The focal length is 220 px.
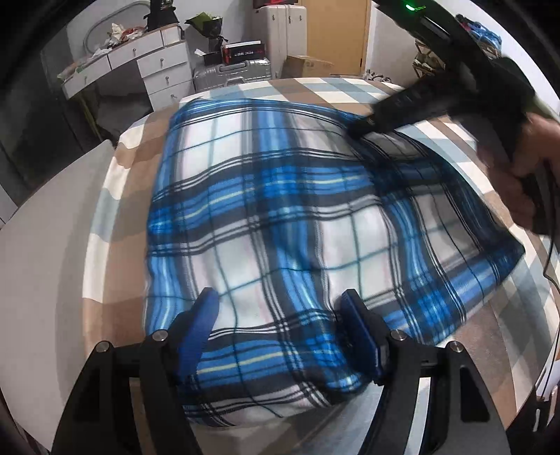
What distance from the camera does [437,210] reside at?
0.14 meters

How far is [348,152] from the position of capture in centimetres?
15.9

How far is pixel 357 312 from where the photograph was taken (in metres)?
0.10

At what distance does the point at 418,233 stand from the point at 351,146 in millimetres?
91

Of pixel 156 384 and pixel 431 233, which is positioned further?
pixel 431 233

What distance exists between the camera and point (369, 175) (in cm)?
15.1

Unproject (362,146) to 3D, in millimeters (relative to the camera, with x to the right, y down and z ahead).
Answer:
(74, -82, 162)

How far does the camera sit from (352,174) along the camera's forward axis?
0.15 metres

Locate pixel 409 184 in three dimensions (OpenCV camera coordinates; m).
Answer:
(0.108, -0.046, 0.146)

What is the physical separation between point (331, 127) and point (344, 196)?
0.263 ft

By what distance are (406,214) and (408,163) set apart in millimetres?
53

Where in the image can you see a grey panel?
(46,224)

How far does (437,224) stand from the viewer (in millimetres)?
135

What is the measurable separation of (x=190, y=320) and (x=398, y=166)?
0.18 meters

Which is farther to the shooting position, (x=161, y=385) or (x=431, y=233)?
(x=431, y=233)

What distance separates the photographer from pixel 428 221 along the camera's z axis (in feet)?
0.45

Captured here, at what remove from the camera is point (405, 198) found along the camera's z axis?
5.65 inches
